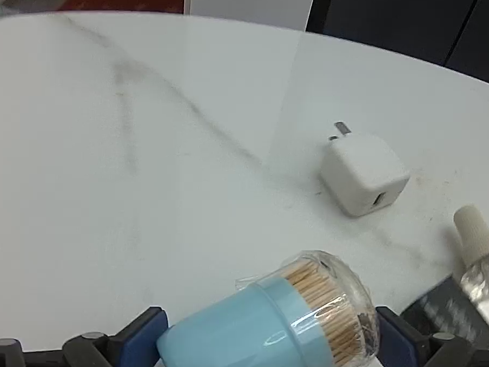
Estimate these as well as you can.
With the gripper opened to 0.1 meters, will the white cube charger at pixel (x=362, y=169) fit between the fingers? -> yes
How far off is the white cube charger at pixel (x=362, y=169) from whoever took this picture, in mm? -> 243 millimeters
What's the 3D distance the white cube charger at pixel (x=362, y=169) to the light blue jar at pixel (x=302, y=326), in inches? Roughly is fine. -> 6 inches
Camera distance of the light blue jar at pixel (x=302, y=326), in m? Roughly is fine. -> 0.12 meters
